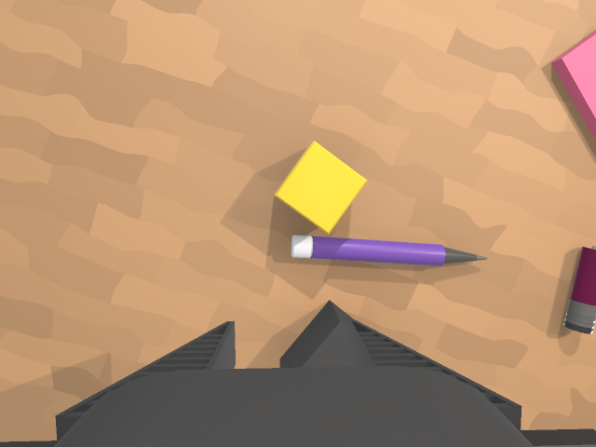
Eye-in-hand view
(1) how much left or right till im lined up with the battery near (583, 294)
Solution: Approximately 17.2 centimetres to the right.
(2) Q: lateral offset of the block near (320, 187) from the end effector's fingertips.
Solution: For the block near (320, 187): 1.5 centimetres to the right.
(3) What lateral correction lines the TCP up with the marker near (377, 251)?
Solution: 4.8 centimetres to the right, more or less.
(4) Tell me which way, left or right, the TCP should go for point (185, 267).
Solution: I'm going with left.
(5) Measure how far point (32, 176) is from the gripper's fingertips.
Solution: 16.9 centimetres away.
